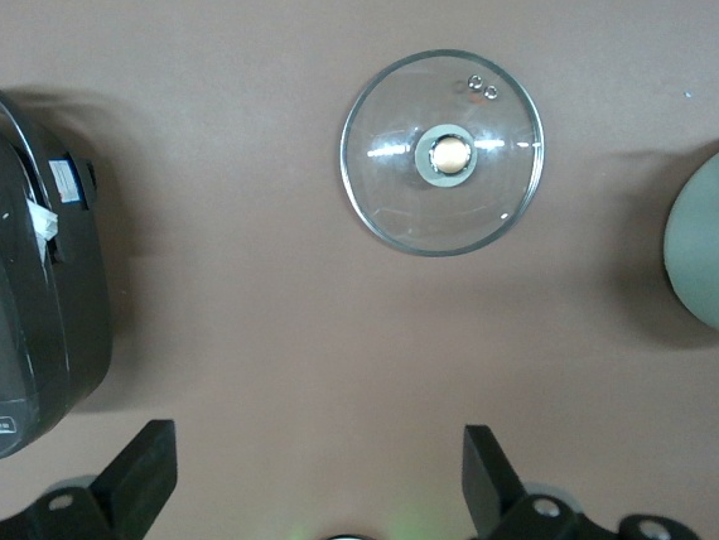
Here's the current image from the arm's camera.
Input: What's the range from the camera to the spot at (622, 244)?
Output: 61 centimetres
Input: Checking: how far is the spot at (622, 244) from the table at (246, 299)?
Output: 48 centimetres
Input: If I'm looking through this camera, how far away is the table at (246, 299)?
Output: 63 centimetres
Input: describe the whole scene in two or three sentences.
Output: a round see-through lid with a knob in the middle lies on a plain beige surface. a shiny dark appliance-like object is partly visible on the left, and a pale green rounded object is cut off on the right. two black gripper fingers reach in from the bottom.
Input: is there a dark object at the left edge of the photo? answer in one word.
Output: yes
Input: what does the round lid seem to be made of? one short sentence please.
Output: it seems to be mostly clear glass.
